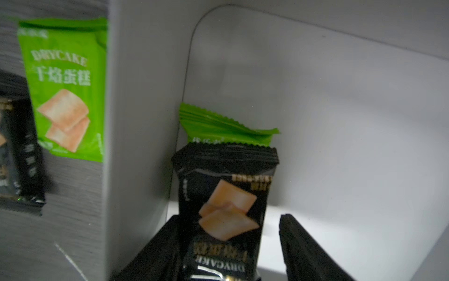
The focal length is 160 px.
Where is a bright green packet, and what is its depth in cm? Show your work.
Pixel: (63, 46)
Endpoints: (58, 155), (62, 19)
Apparent span = √((62 − 58)² + (155 − 19)²) = 136 px
True span ≈ 7.0 cm
Distance from the camera = focal length × true span / apparent span = 160 × 7.0 / 136 = 8.2 cm
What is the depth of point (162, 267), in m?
0.06
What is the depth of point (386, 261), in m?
0.11
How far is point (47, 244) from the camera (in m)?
0.13
